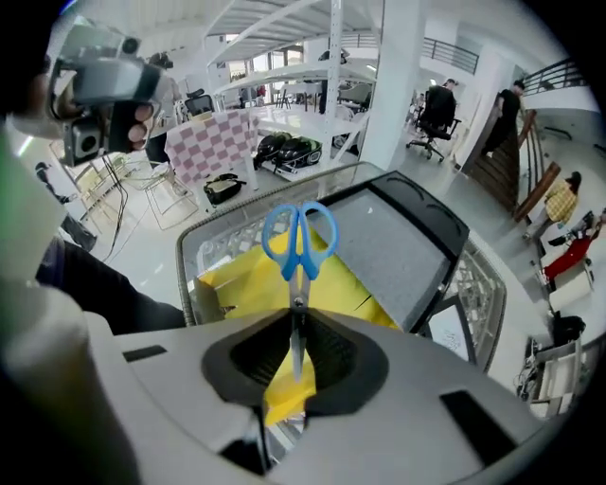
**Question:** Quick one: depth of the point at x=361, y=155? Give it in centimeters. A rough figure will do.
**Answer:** roughly 109 centimeters

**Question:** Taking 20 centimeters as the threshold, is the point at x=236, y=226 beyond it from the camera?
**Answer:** yes

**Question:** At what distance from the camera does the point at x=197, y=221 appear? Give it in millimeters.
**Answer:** roughly 1195 millimeters

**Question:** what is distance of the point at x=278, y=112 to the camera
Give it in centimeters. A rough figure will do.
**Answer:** roughly 129 centimeters

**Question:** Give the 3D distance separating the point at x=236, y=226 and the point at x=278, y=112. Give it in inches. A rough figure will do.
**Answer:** roughly 68 inches

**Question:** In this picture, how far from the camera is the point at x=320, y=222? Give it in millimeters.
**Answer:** roughly 199 millimeters

